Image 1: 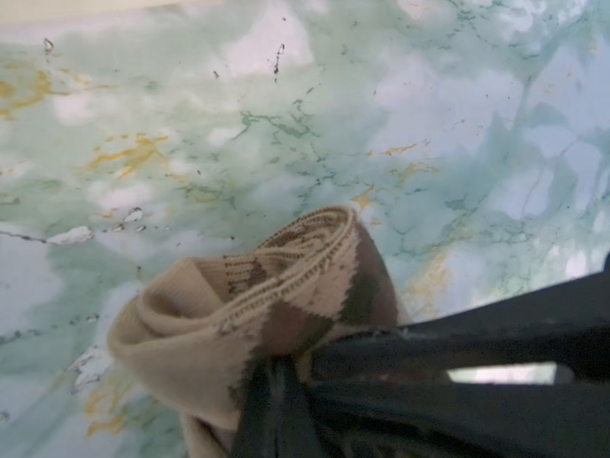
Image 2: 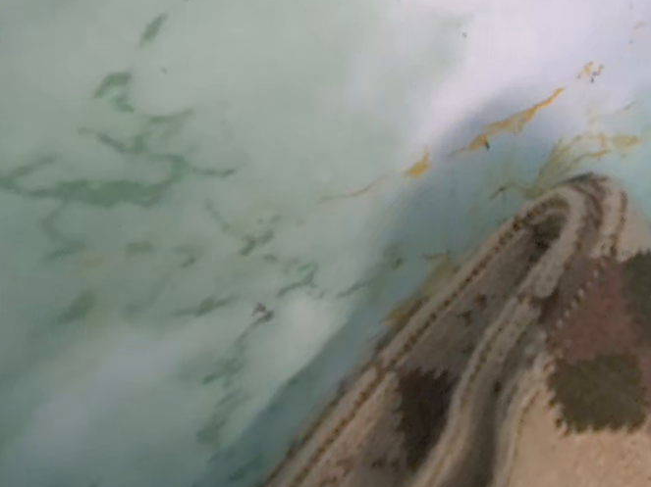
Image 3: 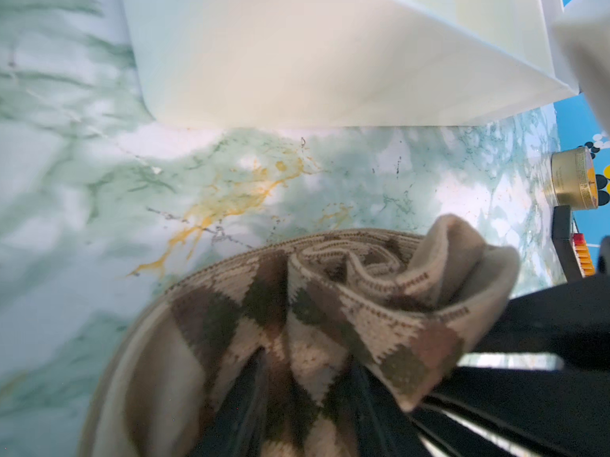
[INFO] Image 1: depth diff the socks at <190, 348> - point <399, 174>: -7.6 centimeters
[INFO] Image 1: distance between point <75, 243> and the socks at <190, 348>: 5.1 centimeters
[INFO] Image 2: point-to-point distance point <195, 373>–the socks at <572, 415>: 4.8 centimeters
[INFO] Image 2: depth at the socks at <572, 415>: 8.2 centimeters
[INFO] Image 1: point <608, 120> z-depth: 23.3 centimeters
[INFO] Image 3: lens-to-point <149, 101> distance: 7.9 centimeters
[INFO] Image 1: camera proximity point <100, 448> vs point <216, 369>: point <216, 369>
